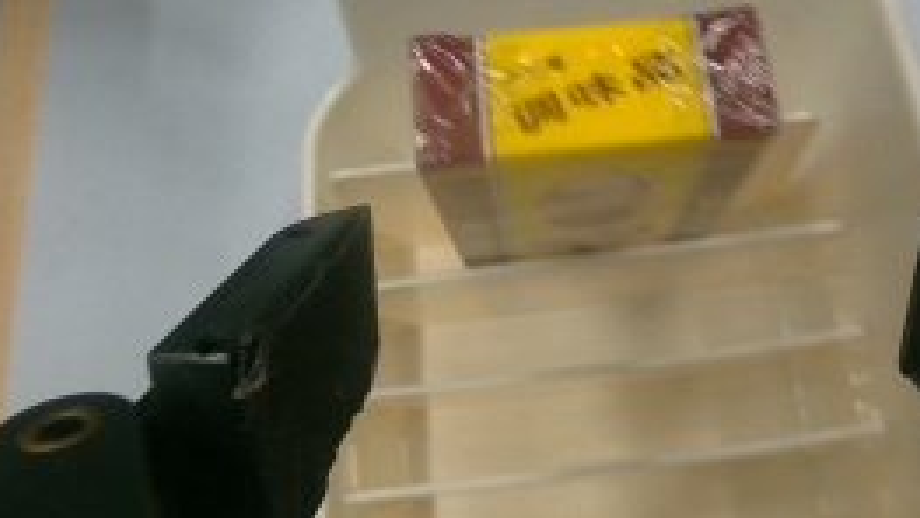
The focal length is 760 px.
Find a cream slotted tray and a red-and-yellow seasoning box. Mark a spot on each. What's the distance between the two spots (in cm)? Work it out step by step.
Cream slotted tray: at (645, 463), depth ≈ 22.1 cm
Red-and-yellow seasoning box: at (596, 127), depth ≈ 12.0 cm
Gap across the image ≈ 8.7 cm
Depth gap = 22.1 − 12.0 = 10.1 cm
Straight-line distance = √(gap across the image² + depth gap²) = √(8.7² + 10.1²) = 13.3 cm
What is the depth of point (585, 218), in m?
0.156
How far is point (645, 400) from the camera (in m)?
0.230
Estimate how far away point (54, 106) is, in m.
0.262
